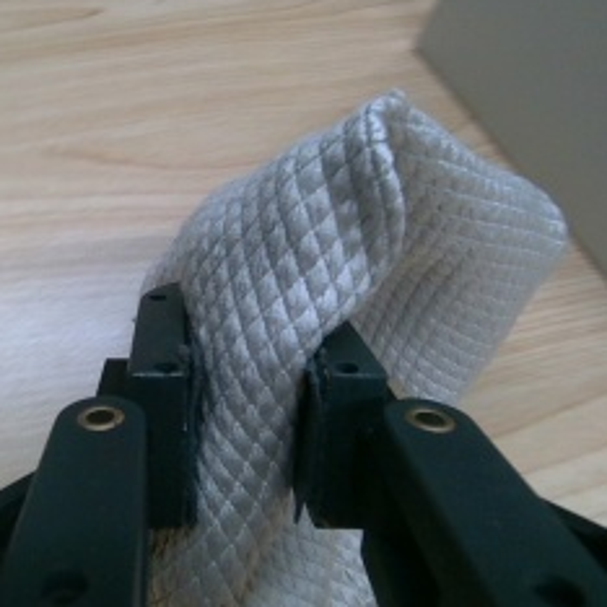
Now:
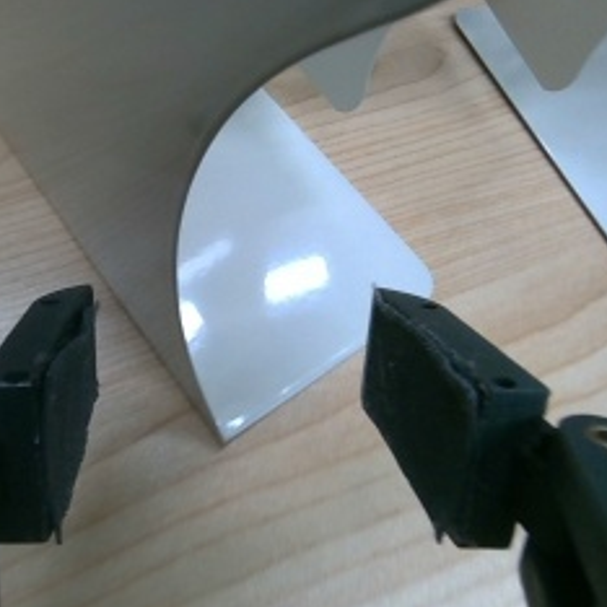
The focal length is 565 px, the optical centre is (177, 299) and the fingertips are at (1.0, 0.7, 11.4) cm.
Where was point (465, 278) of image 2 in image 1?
out of view
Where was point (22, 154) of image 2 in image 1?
[483, 121]
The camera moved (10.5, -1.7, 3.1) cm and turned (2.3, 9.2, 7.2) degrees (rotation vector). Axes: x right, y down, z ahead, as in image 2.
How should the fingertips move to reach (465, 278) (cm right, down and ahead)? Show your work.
Match in image 1: out of view, so can't triangulate
Estimated depth ≈ 16.8 cm
Right of the camera = (x − centre x) × depth / focal length = (465 − 177) × 16.8 / 565 = 8.6 cm
Down from the camera = (y − centre y) × depth / focal length = (278 − 299) × 16.8 / 565 = -0.6 cm
From the fingertips = (right, down, depth) − fingertips = (8.6, -0.6, 16.8) − (1.0, 0.7, 11.4) = (7.6, -1.3, 5.4) cm
Would the fingertips close on that exact spot? no
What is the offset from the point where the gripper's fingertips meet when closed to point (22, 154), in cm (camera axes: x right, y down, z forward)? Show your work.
Match in image 1: (483, 121)
Lens distortion: small
Corrected for the turn = (483, 121) rotated by (-2.3, -9.2, -7.2) degrees = (351, 128)
Disparity in x = 351 − 22 = 329 px
Pixels from centre = 351 − 177 = 174 px
Depth = (focal length × move right − pixels from centre × move ahead) / disparity = (565 × 10.5 − 174 × 3.1) / 329 = (5932.5 − 539.4) / 329 = 5393.1 / 329 = 16.4 cm
Right of the camera = (x − centre x) × depth / focal length = (22 − 177) × 16.4 / 565 = -4.5 cm
Down from the camera = (y − centre y) × depth / focal length = (154 − 299) × 16.4 / 565 = -4.2 cm
From the fingertips = (right, down, depth) − fingertips = (-4.5, -4.2, 16.4) − (1.0, 0.7, 11.4) = (-5.5, -4.9, 5.0) cm
Would the fingertips close on that exact spot? no
